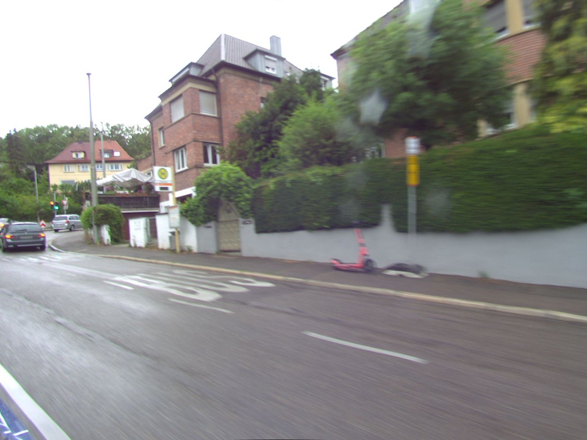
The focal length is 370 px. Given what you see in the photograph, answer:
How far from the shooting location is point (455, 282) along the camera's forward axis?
7480 mm

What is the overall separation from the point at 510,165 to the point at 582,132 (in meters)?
1.19

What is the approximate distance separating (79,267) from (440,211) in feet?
35.6

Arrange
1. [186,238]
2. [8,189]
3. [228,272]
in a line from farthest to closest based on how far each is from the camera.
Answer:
1. [8,189]
2. [186,238]
3. [228,272]

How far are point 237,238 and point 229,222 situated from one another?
0.67m

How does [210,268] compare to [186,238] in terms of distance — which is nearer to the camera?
[210,268]

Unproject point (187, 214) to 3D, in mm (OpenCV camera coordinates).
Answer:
(-4051, -195, 13869)

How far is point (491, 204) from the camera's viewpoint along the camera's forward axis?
745cm

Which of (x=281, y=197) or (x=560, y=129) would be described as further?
(x=281, y=197)

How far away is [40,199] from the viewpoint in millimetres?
59451

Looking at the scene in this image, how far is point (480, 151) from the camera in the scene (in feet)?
25.2

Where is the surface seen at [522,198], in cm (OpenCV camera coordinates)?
(434, -41, 710)

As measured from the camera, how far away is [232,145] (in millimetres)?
19631

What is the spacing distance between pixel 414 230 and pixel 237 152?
13600 mm

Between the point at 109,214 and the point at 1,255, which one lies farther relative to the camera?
the point at 109,214

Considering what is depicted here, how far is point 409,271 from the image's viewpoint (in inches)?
320

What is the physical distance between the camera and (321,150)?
38.7 ft

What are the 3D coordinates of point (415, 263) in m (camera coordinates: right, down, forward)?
(2.77, 0.96, 8.42)

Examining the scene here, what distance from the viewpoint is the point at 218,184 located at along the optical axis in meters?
12.1

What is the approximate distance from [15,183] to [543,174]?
259 ft

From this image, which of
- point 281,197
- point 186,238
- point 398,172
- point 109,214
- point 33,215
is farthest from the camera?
point 33,215

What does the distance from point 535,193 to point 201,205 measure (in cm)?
1019

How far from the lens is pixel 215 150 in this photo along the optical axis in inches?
775
